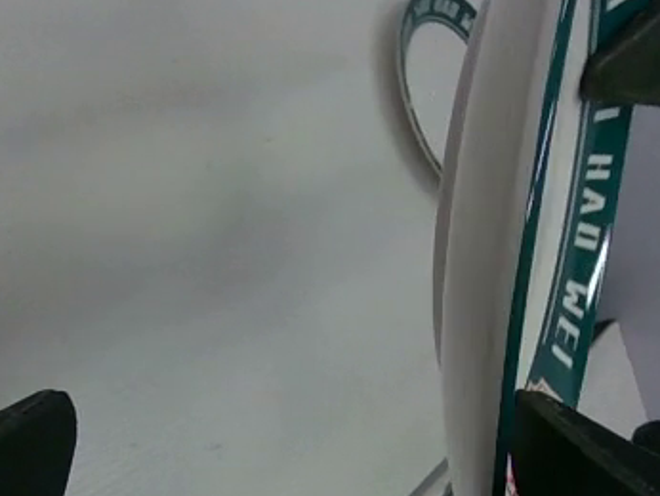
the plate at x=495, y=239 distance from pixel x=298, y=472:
34.1 centimetres
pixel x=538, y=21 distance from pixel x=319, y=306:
36.3 centimetres
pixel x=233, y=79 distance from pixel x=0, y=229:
19.2 centimetres
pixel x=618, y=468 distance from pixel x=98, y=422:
30.7 centimetres
